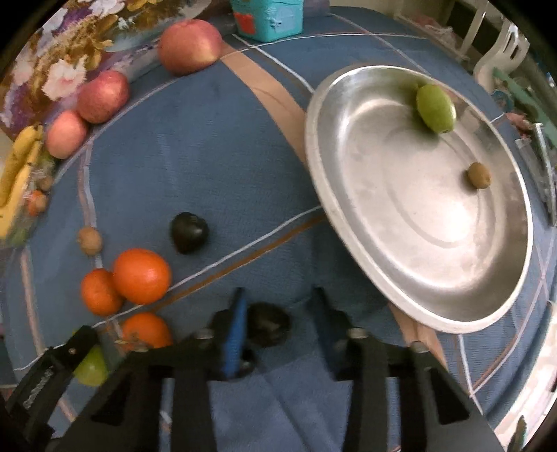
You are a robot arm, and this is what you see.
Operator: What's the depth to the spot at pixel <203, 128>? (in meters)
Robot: I'd say 0.15 meters.
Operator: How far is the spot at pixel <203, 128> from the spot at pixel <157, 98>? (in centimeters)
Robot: Around 10 centimeters.
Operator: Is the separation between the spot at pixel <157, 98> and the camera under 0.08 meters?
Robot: no
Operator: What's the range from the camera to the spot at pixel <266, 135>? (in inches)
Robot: 6 inches, roughly.
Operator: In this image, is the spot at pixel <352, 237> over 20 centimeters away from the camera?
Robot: no
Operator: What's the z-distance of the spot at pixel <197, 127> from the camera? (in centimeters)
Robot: About 15 centimeters.
